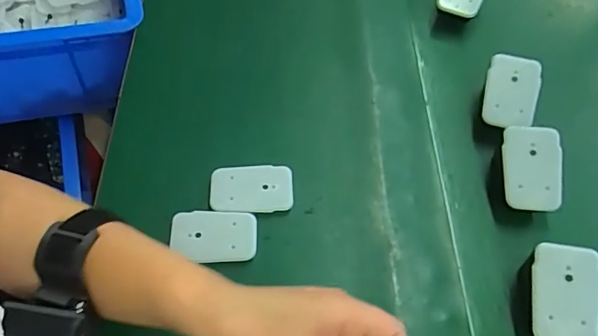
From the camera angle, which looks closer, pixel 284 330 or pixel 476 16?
pixel 284 330

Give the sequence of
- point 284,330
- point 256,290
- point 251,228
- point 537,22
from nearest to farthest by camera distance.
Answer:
point 284,330, point 256,290, point 251,228, point 537,22

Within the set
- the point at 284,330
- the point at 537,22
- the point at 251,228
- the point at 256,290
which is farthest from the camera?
the point at 537,22

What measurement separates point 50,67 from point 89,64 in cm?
4.3

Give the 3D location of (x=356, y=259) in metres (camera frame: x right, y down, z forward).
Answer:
(0.044, 0.071, 0.370)

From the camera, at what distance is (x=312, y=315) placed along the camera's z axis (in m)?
0.252

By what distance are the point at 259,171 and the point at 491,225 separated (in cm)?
19.7

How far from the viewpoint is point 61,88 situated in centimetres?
55.7

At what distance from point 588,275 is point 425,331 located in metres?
0.114

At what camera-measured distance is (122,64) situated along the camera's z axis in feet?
1.827

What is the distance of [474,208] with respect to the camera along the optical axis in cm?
41.5

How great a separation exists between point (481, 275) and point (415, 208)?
0.070m

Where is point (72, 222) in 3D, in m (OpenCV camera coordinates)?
(-0.144, 0.035, 0.290)

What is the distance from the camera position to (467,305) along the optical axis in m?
0.360

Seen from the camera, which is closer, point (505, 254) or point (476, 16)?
point (505, 254)

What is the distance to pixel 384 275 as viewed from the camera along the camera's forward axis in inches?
14.42

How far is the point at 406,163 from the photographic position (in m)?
0.417

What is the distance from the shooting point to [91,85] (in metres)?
0.572

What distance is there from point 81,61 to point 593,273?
1.729 feet

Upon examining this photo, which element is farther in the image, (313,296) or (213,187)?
(213,187)

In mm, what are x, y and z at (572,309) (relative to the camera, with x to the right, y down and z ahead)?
(184, 96, 336)

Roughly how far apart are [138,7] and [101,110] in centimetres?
15.9

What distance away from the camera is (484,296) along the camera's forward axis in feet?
1.212
